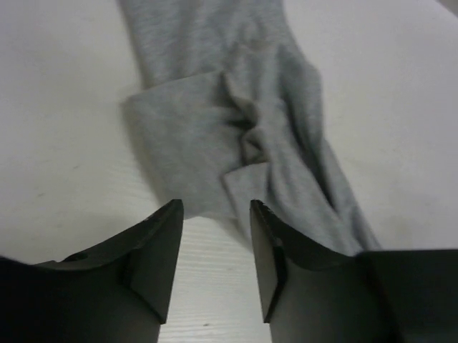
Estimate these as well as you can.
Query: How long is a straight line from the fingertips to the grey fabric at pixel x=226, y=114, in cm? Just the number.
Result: 12.6
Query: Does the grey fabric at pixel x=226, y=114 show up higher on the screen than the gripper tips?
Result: yes
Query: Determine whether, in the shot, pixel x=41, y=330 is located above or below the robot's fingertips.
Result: below
